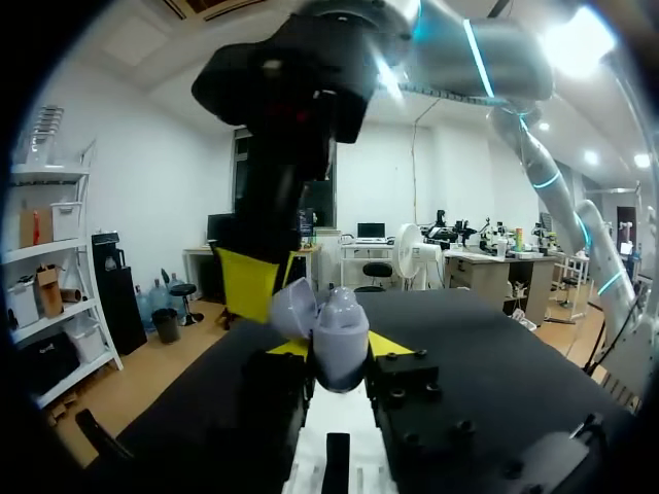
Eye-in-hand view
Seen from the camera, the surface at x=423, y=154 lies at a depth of 2584 mm.
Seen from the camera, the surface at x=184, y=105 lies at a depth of 1592 mm.
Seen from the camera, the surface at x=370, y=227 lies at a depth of 2579 mm.
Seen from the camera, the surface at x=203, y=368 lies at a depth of 263 mm.
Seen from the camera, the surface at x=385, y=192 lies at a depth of 2719 mm.
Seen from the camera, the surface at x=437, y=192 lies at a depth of 2602 mm.
